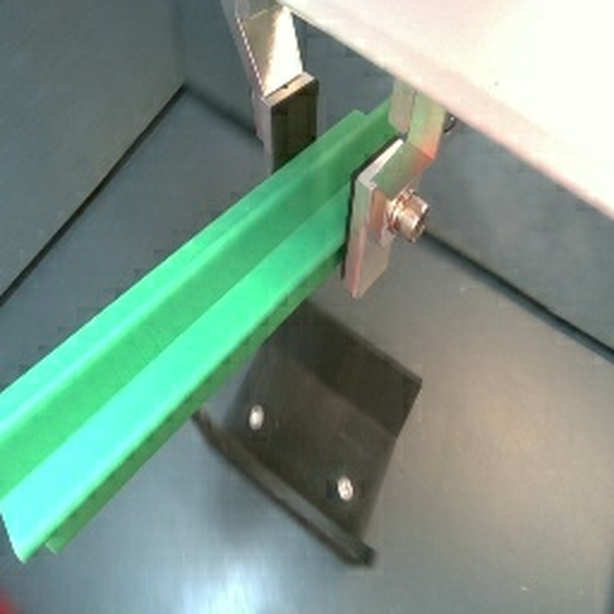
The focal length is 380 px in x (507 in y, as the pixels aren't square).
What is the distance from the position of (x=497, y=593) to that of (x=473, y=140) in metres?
0.268

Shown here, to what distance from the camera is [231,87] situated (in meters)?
0.394

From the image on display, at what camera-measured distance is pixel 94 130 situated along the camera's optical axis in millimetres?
355

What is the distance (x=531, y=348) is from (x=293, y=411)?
0.210 metres

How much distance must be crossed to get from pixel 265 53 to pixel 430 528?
0.255 meters

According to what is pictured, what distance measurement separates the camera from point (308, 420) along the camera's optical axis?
0.944 feet

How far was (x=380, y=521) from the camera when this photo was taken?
0.270 metres

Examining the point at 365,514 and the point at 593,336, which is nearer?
the point at 365,514

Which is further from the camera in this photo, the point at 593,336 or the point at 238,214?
the point at 593,336

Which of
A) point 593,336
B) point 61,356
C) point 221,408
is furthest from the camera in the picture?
point 593,336

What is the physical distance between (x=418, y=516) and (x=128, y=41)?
41.7 centimetres

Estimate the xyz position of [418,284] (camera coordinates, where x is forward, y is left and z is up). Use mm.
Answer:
(341, -108, 17)

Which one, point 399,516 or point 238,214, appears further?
point 399,516

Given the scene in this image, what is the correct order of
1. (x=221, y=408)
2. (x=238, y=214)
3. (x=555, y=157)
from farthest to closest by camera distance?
1. (x=221, y=408)
2. (x=238, y=214)
3. (x=555, y=157)

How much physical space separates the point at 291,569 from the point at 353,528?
0.158 ft

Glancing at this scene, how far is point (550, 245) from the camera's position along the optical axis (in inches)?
12.63

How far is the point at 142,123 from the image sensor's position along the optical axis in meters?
0.385

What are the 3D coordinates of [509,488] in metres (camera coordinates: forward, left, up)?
(0.281, -0.159, -0.101)

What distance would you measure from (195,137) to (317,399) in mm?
248

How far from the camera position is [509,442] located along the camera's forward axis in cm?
29.3

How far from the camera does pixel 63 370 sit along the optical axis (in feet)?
0.330

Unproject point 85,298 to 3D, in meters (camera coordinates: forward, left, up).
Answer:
(0.325, 0.187, 0.007)

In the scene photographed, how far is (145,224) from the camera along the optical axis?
1.162 ft
